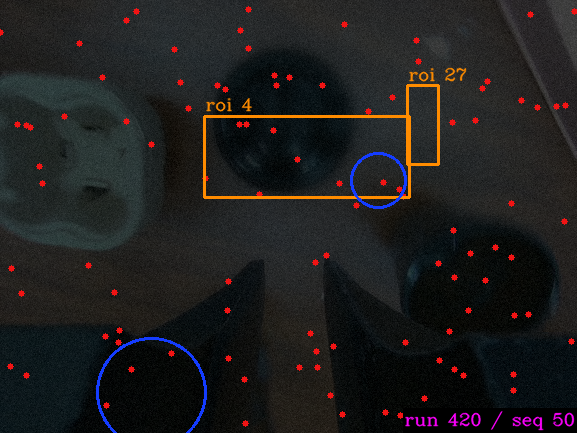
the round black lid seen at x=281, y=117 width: 0.09 metres.
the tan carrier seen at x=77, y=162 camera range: 0.25 metres.
